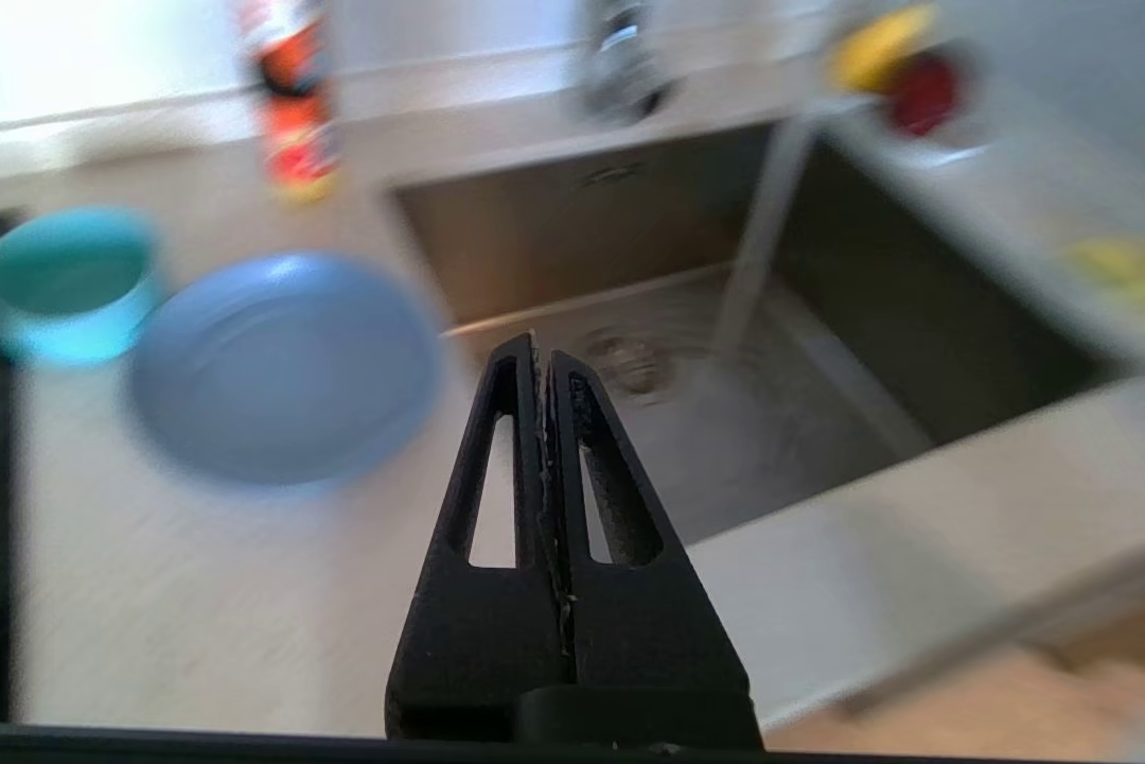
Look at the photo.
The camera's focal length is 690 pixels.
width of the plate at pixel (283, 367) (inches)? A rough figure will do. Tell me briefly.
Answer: I'd put it at 8 inches.
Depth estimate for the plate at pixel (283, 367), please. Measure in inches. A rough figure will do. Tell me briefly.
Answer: Maybe 20 inches.
